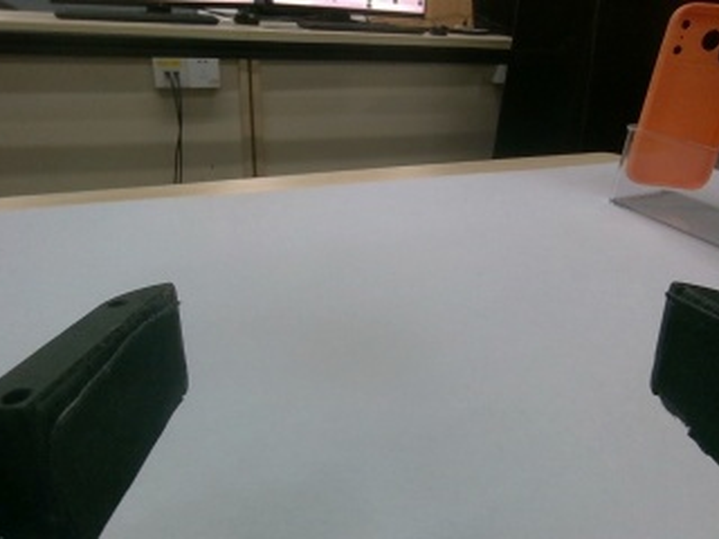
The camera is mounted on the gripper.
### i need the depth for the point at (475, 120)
1.83 meters

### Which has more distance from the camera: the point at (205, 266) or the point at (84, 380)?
the point at (205, 266)

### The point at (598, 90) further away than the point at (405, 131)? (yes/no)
no

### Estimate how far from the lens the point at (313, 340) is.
0.26 meters

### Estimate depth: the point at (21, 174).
1.29 meters

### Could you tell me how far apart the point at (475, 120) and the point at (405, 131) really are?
0.30 meters

